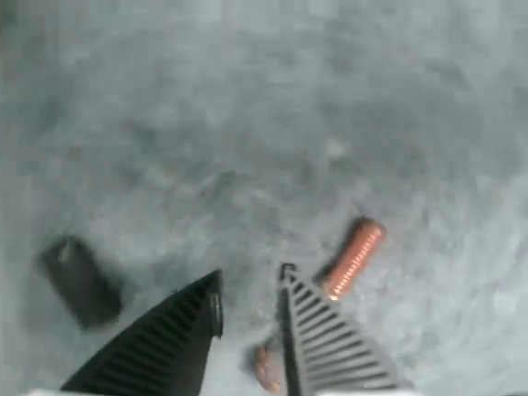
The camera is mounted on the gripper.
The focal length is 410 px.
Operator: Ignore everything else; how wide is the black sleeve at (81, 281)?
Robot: Around 1.6 cm.
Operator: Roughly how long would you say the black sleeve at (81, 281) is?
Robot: Around 3.5 cm.
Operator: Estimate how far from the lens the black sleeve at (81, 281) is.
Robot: Around 14.7 cm.
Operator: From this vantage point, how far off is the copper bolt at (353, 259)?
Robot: Around 13.9 cm.
